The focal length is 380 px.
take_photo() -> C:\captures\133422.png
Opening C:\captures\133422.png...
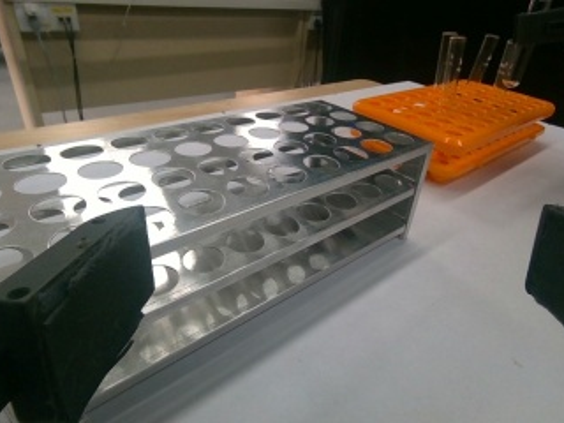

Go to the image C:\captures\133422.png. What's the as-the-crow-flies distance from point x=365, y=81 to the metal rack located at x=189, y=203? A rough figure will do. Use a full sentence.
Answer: The actual distance between point x=365, y=81 and the metal rack located at x=189, y=203 is close to 26 in.
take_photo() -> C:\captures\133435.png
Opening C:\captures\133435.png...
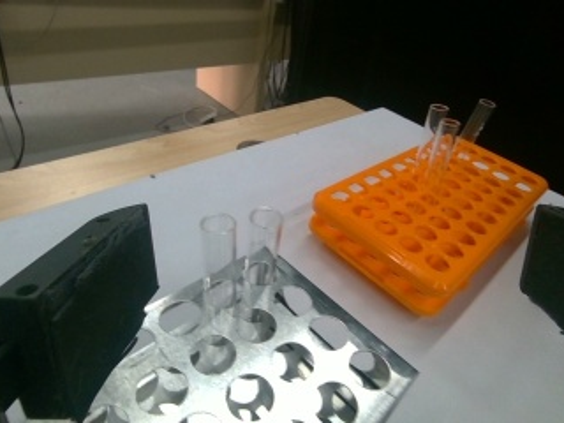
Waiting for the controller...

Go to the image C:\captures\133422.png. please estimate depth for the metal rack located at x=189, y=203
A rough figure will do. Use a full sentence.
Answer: The distance from the camera to the metal rack located at x=189, y=203 is 6 in.
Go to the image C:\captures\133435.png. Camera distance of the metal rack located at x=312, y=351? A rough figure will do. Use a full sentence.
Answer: Along the camera's viewing axis, the metal rack located at x=312, y=351 is 7 in out.
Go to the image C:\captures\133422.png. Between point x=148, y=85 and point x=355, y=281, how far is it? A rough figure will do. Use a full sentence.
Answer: A straight line from point x=355, y=281 to point x=148, y=85 would be 61 in long.
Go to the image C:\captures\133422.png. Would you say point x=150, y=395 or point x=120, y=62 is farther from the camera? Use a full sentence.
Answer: Depth comparison of point x=150, y=395 and point x=120, y=62: the farther is point x=120, y=62.
